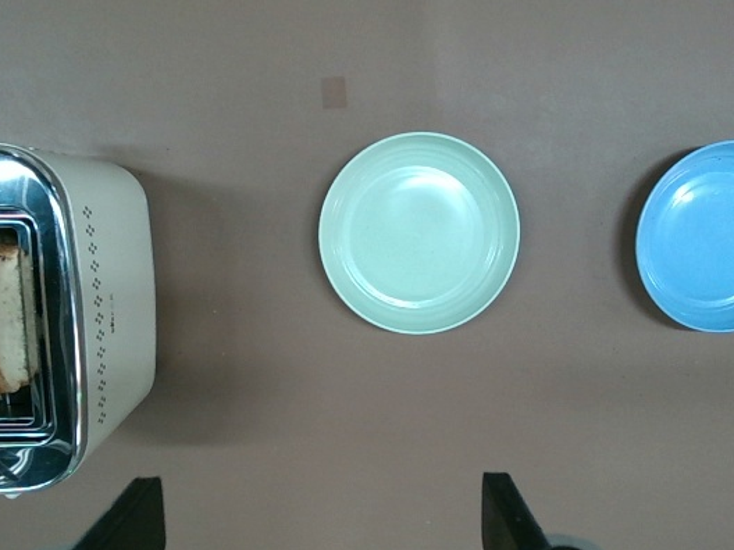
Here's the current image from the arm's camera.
(1) Suppose the gripper grabbed at its current spot and missed the cream toaster at x=107, y=293; from the camera's view, was the cream toaster at x=107, y=293 to the right or left of the miss?
Solution: left
(2) Would telling the robot to swing its gripper leftward in the camera frame send it toward it or away from it, with respect to the cream toaster at x=107, y=293?
Solution: toward it
